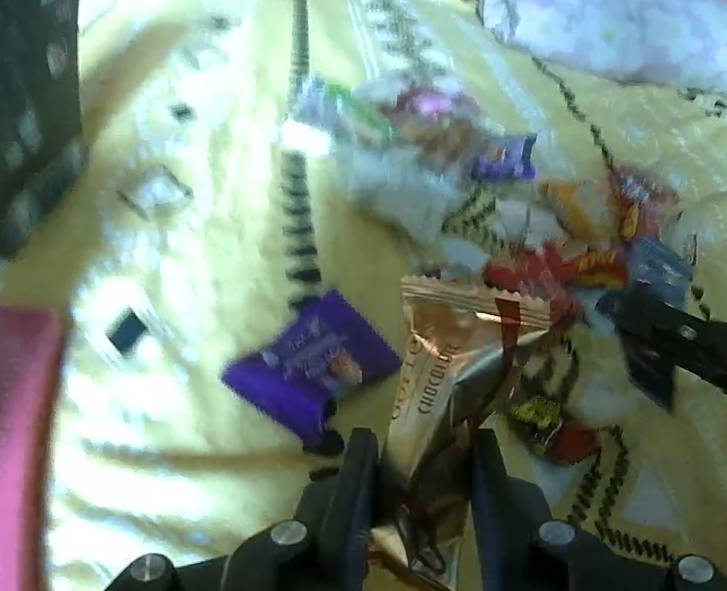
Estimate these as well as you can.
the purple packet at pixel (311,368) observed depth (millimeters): 204
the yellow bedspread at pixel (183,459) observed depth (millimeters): 171
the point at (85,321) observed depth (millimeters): 198
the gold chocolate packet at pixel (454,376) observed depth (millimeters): 99
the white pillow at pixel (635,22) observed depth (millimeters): 566
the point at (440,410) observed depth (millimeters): 99
